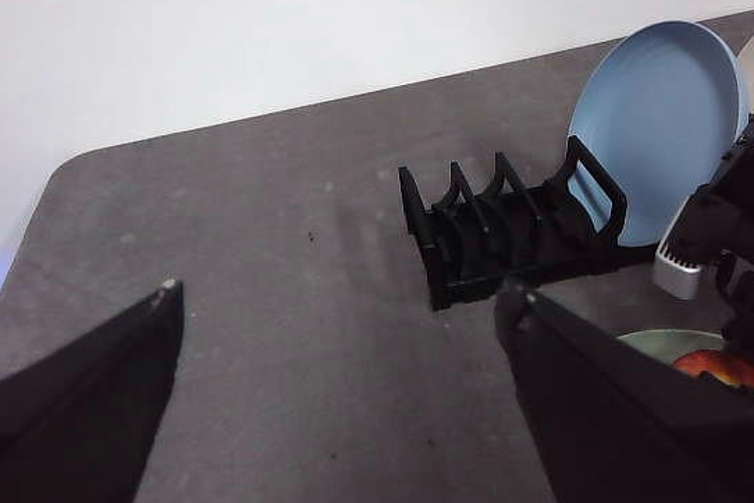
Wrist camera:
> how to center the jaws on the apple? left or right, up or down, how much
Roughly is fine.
Right 0.22 metres, then down 0.16 metres
